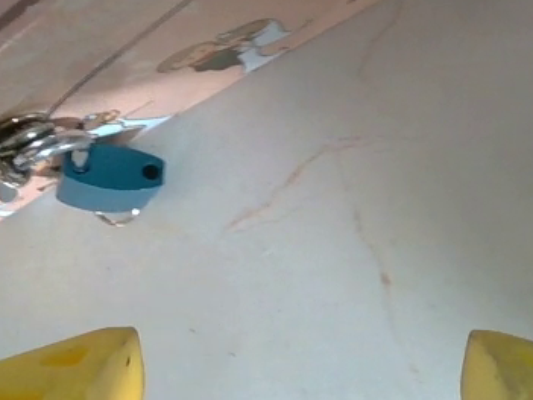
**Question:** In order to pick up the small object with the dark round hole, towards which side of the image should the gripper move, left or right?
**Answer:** Left

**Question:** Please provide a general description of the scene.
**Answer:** A small blue object with a dark round hole lies on a pale surface with brownish veins, beside shiny metal rings or links. A pinkish, glossy area with a dark line and reflections occupies the upper left corner. Two yellow gripper fingers are visible at the bottom edge of the image.

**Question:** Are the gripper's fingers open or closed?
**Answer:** The gripper's fingers are open, with a wide gap between them.

